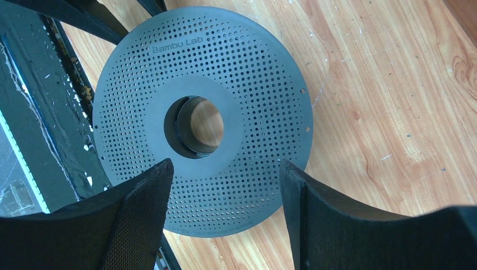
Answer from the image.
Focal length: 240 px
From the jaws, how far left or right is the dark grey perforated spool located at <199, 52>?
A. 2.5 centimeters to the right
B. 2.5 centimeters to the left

B

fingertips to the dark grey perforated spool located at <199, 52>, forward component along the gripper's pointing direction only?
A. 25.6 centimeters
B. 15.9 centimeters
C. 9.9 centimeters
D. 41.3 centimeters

C

